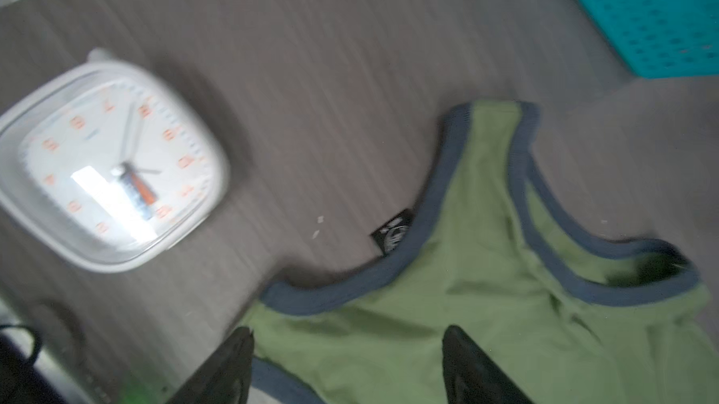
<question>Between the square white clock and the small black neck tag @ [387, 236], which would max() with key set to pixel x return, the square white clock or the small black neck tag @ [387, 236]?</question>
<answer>the small black neck tag</answer>
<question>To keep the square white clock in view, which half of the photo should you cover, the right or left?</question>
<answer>right</answer>
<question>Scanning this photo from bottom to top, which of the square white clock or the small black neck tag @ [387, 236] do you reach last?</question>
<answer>the square white clock</answer>
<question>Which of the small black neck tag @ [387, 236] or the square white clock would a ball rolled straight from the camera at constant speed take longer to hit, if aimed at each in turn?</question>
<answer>the small black neck tag</answer>
